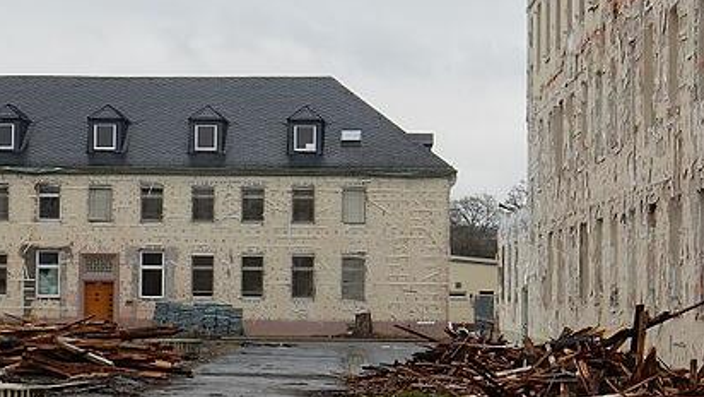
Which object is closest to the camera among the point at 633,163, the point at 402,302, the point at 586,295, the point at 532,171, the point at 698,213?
the point at 698,213

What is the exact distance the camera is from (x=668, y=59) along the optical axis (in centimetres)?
3068

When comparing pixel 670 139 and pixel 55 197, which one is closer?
pixel 670 139

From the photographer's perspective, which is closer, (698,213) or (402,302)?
(698,213)

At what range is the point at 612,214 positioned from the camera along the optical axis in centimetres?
3700

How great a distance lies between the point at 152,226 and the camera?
7549 centimetres

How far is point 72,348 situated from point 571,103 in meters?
12.8

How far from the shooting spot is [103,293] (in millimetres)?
75187

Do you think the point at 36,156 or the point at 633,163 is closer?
the point at 633,163

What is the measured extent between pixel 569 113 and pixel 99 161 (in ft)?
118

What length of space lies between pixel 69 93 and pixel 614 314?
46262 mm

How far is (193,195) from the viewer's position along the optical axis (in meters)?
75.9

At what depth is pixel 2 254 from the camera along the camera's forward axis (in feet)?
247

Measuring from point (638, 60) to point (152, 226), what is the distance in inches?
1729

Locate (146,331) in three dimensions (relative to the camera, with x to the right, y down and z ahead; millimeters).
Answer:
(-5256, 3381, 49960)

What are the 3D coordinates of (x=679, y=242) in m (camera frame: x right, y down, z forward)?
(5.03, 0.67, 30.37)

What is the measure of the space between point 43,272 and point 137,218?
419 centimetres

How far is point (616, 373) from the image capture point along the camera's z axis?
19963mm

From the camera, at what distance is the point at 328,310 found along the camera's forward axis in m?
75.7

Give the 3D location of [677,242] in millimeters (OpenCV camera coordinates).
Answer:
(5039, 675, 30553)

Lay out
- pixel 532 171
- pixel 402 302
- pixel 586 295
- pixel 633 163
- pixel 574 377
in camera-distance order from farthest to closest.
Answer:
pixel 402 302 → pixel 532 171 → pixel 586 295 → pixel 633 163 → pixel 574 377

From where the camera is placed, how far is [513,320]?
183 feet

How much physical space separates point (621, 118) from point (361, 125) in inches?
1656
